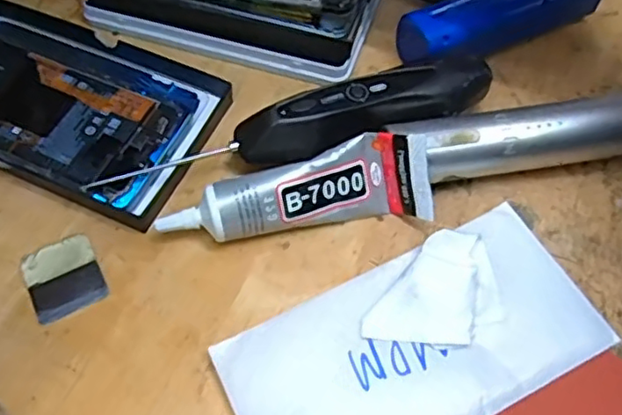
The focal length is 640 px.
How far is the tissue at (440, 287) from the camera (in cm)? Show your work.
Edge pixels: (363, 317), (502, 317)
Actual span ≈ 6.4 cm
Span in pixels = 502 − 363 = 139 px
Depth = focal length × actual span / span in pixels = 640 × 6.4 / 139 = 29.5 cm
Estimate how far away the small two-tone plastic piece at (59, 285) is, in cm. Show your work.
Edge pixels: (28, 294), (99, 265)
Actual span ≈ 3.8 cm
Span in pixels = √((99 − 28)² + (294 − 265)²) = 77 px
Depth = focal length × actual span / span in pixels = 640 × 3.8 / 77 = 31.6 cm
